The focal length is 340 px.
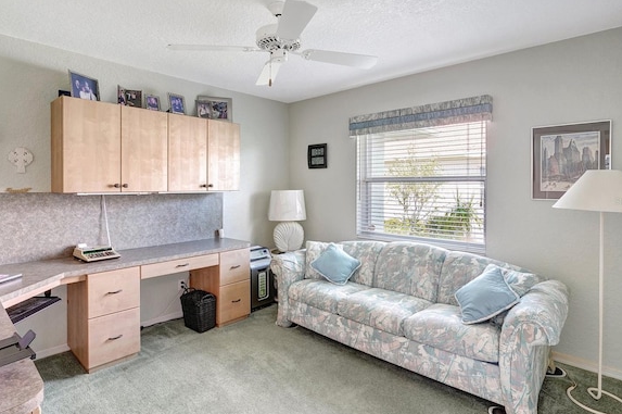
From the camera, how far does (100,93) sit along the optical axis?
9.89 ft

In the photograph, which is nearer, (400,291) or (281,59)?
(281,59)

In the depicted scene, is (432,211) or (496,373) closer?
(496,373)

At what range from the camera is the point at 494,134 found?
9.89ft

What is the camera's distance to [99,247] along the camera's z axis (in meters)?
2.92

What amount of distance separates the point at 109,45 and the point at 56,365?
8.39ft

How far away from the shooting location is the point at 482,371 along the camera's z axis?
2.16 metres

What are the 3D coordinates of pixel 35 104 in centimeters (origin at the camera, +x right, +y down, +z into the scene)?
(-219, -81, 268)

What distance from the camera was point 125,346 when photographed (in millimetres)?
2740

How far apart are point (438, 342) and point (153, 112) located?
2983 millimetres

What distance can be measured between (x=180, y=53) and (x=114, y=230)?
1.71 metres

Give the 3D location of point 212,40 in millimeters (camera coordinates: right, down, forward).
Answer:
(-767, -1287, 2628)

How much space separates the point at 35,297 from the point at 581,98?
4358 millimetres

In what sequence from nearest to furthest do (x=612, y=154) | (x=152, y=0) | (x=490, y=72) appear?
(x=152, y=0), (x=612, y=154), (x=490, y=72)

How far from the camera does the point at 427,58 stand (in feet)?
9.99

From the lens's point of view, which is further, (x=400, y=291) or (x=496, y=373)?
(x=400, y=291)

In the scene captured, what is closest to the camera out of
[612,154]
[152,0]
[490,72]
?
[152,0]

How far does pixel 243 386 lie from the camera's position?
2438 mm

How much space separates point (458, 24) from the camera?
2.40 m

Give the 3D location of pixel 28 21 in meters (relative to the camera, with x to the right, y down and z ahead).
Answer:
(-1.95, -1.28, 2.32)

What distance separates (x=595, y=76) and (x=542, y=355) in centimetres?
202

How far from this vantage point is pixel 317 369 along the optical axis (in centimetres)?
266

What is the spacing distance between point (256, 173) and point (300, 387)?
2.66 meters
